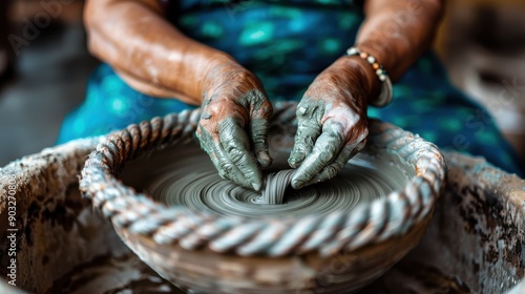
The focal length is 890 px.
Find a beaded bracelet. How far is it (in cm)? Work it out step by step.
Location: (379, 74)
Endpoints: (355, 47), (390, 101)
Apparent size = √((390 - 355)² + (101 - 47)²) = 64 px
True size ≈ 6.5 cm
Distance from the camera = focal length · true size / apparent size = 890 · 6.5 / 64 = 90.4 cm
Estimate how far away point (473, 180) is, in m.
0.863
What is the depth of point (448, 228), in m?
0.897
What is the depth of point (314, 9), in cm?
103.1
